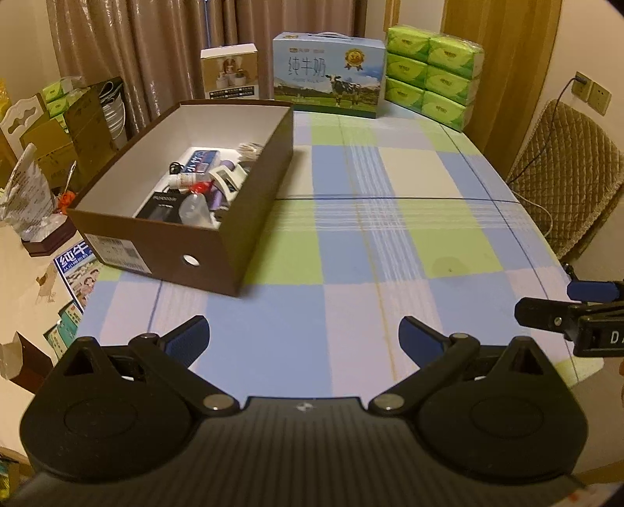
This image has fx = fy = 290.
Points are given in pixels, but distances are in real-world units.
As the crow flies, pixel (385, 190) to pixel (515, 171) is 787 millimetres.
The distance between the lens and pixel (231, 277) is 319 millimetres.
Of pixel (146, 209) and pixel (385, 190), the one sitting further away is pixel (385, 190).
